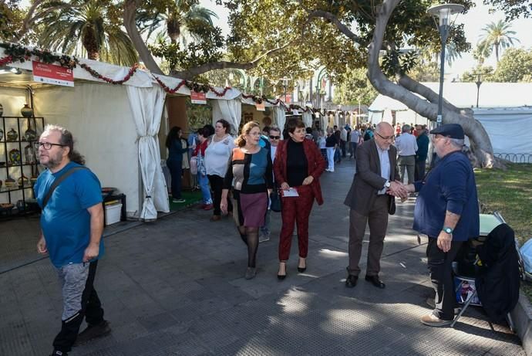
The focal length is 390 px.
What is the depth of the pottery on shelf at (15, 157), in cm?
775.8
